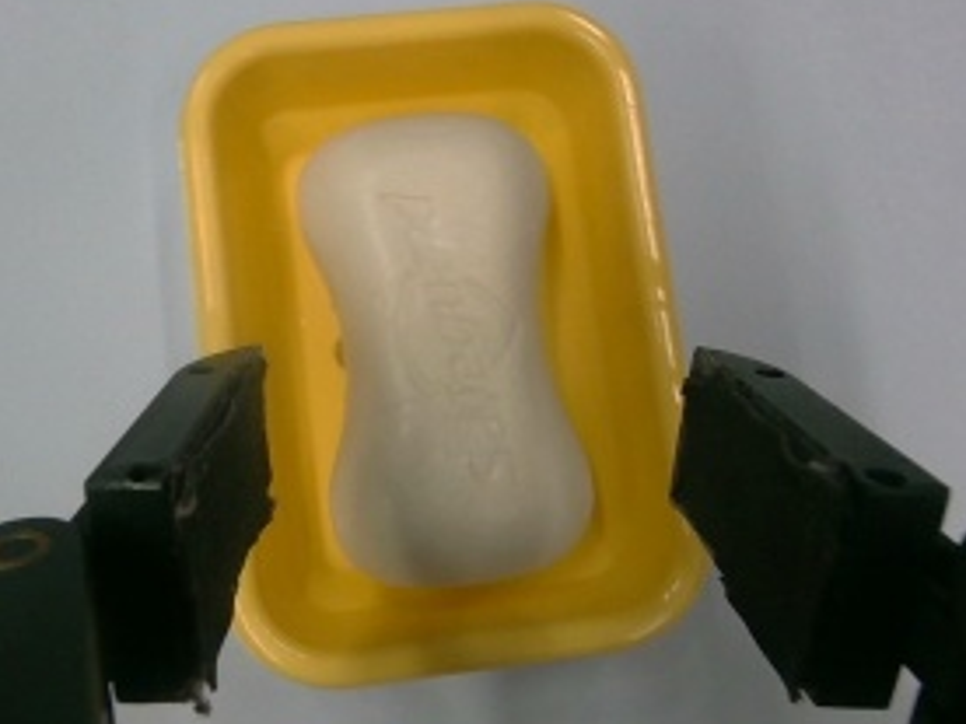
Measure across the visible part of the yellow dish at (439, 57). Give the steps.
Real span ≈ 12.6 cm
Opposite edges: (396, 16), (483, 664)
Span in pixels = √((483 − 396)² + (664 − 16)²) = 654 px
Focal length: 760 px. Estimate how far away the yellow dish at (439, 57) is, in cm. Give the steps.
Distance from the camera = focal length × real span ÷ span in pixels = 760 × 12.6 ÷ 654 = 14.6 cm
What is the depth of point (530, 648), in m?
0.14
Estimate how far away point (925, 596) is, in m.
0.07
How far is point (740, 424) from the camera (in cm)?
8.0
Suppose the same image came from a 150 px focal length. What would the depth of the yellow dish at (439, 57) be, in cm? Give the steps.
Distance from the camera = focal length × real span ÷ span in pixels = 150 × 12.6 ÷ 654 = 2.9 cm
